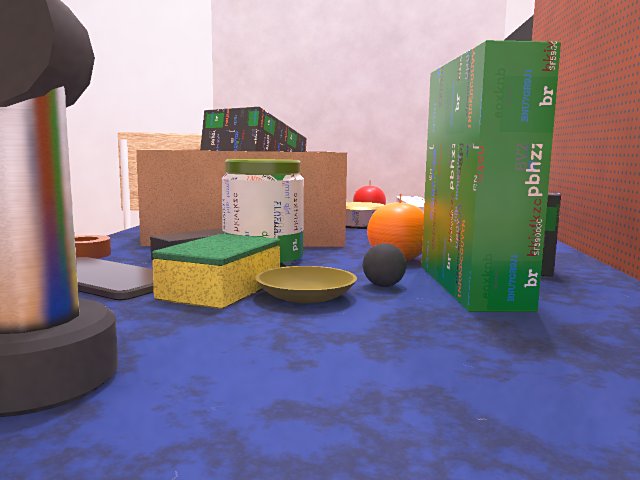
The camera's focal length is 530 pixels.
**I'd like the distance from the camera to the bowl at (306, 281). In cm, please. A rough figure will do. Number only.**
47

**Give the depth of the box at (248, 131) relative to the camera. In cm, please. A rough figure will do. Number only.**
76

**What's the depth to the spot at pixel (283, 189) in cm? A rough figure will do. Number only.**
54

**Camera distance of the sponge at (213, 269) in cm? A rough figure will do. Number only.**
40

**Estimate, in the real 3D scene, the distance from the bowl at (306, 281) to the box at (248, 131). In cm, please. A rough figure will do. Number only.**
35

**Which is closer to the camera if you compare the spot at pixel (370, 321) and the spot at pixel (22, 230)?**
spot at pixel (22, 230)

